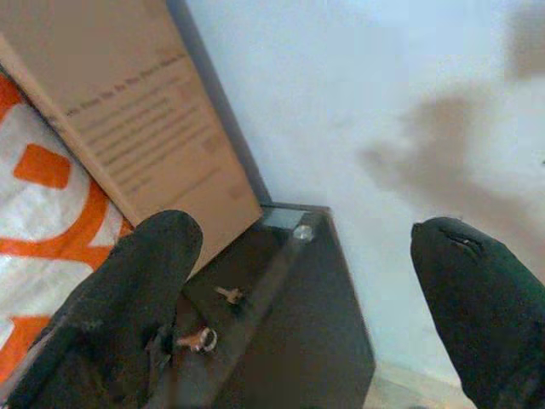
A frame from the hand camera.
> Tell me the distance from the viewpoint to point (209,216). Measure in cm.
Approximately 50.8 cm
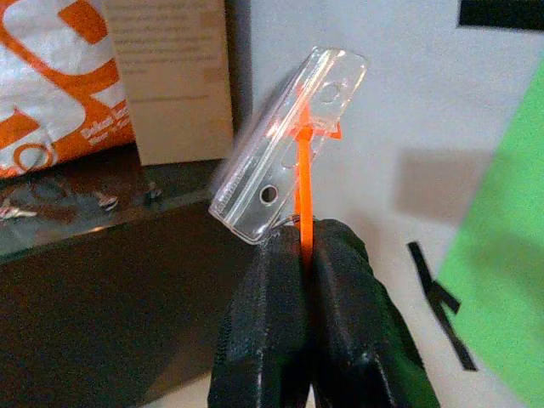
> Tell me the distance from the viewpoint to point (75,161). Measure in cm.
Approximately 62.1 cm
